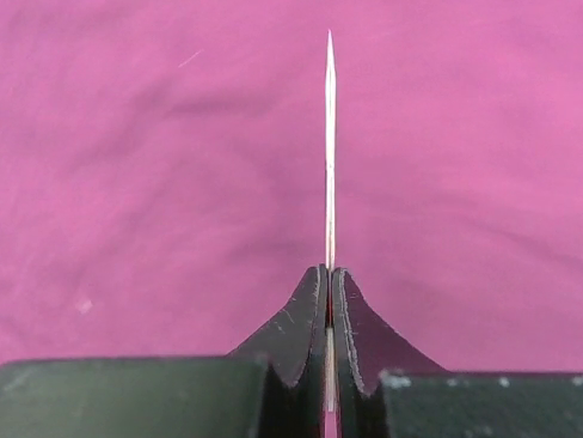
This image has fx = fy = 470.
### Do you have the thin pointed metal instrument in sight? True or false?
True.

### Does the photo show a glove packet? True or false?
False.

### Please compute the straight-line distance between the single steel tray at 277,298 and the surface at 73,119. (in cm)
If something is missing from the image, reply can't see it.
can't see it

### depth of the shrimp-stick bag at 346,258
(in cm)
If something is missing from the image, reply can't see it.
can't see it

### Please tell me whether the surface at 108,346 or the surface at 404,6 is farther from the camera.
surface at 108,346

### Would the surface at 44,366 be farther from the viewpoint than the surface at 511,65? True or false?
False.

